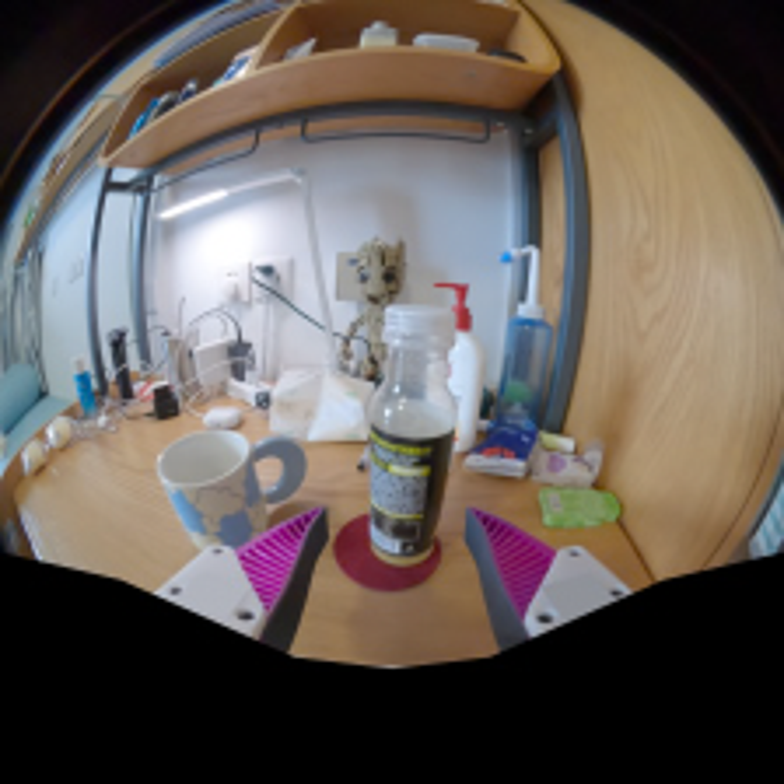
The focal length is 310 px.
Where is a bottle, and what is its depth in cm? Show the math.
Location: (411, 414)
Endpoints: (372, 435), (453, 435)
Size in the image = 453 - 372 = 81 px
True size ≈ 4.6 cm
Depth = focal length * true size / size in the image = 310 * 4.6 / 81 = 17.6 cm
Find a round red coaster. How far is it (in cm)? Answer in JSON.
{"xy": [355, 558], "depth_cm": 21.8}
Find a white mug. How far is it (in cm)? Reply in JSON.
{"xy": [225, 509], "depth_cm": 18.2}
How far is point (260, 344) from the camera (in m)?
0.592
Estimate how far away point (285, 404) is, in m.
0.375
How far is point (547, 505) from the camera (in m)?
0.259
